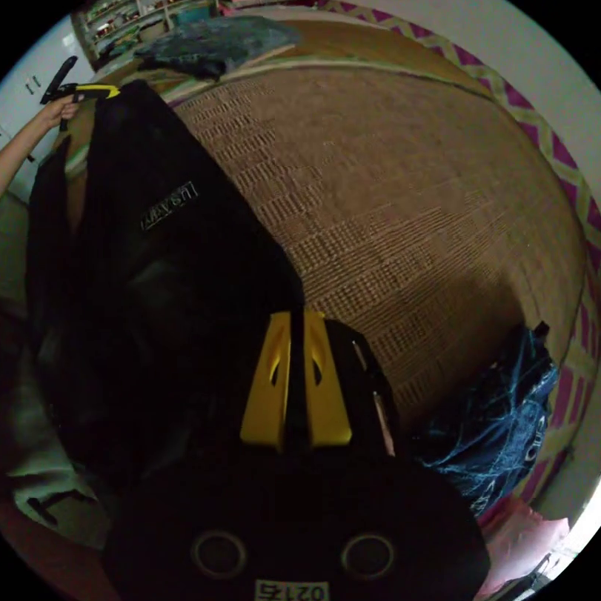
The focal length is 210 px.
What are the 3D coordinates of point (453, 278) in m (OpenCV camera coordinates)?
(0.182, -0.029, 0.213)

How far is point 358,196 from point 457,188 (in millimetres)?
186

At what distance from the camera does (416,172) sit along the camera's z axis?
0.245 meters

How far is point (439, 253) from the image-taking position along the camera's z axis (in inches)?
8.58

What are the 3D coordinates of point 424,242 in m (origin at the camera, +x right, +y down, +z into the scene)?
(0.145, -0.069, 0.219)

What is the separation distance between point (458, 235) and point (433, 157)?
144 mm

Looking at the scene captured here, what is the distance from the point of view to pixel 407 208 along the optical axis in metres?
0.228

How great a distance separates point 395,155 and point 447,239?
145 millimetres

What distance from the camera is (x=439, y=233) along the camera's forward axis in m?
0.224

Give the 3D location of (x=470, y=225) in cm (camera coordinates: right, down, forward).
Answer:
(24.5, -11.2, 23.5)

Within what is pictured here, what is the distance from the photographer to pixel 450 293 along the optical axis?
20.8cm

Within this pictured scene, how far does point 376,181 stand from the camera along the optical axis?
23.2cm

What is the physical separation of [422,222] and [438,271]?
2.52 inches

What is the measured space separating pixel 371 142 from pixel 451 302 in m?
0.246

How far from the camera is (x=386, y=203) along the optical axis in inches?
8.88

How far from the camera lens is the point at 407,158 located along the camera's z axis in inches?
9.80

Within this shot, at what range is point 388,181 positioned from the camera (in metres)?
0.235
